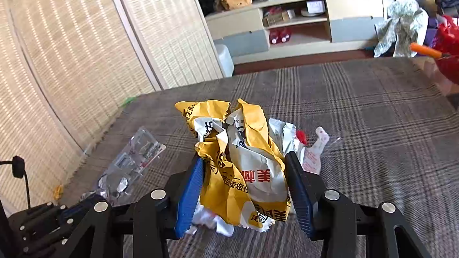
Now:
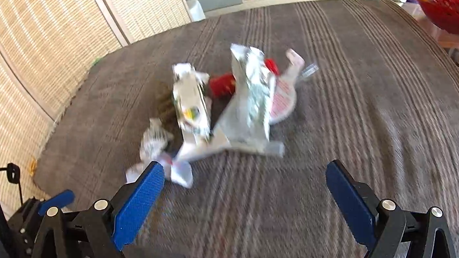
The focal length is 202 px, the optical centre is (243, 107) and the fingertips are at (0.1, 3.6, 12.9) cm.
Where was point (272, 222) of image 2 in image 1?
out of view
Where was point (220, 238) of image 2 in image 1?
out of view
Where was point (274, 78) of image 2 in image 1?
[303, 149]
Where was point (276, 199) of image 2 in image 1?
[300, 248]
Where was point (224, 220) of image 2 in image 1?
out of view
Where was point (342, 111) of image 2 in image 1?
[358, 178]
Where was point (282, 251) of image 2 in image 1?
out of view
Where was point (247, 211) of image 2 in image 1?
[276, 257]
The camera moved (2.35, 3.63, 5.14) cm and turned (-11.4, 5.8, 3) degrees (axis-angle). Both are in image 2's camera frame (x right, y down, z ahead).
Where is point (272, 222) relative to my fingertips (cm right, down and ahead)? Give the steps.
Match in image 1: out of view, so can't triangulate
Depth ≈ 16.0 cm
Right of the camera ≈ 2.6 cm
Down from the camera ≈ 10.3 cm
From the fingertips = (right, down, depth) - fingertips = (2.6, 10.3, 16.0) - (0.1, 3.6, 12.9) = (2.5, 6.7, 3.1) cm
Between the fingers? no
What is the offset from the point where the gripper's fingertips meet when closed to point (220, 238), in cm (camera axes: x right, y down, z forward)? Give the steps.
Match in image 1: out of view, so can't triangulate
Depth ≈ 15.9 cm
Right of the camera ≈ -2.1 cm
Down from the camera ≈ 12.2 cm
From the fingertips = (right, down, depth) - fingertips = (-2.1, 12.2, 15.9) - (0.1, 3.6, 12.9) = (-2.2, 8.6, 3.0) cm
Between the fingers? no
